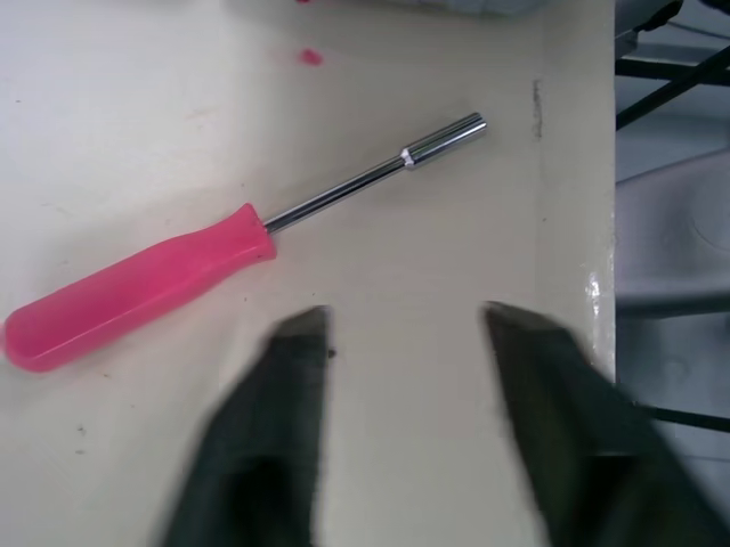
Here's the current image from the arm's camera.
### I want to know how far the screwdriver at column 137, row 286 is from the camera. [inches] Roughly is fine. Answer in a sentence.
The screwdriver at column 137, row 286 lies at roughly 5 inches from the camera.

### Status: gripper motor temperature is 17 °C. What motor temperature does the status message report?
17 °C

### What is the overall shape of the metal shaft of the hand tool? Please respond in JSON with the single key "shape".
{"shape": "cylindrical"}

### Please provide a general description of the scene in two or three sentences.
A hand tool with a pink handle and a shiny metal shaft lies diagonally on a pale surface. Two dark, blurred gripper fingers extend into view from the bottom of the photo. Beyond the right edge of the surface, dark rods or cables and grey objects are visible.

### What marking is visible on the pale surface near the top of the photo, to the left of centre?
A small pink spot

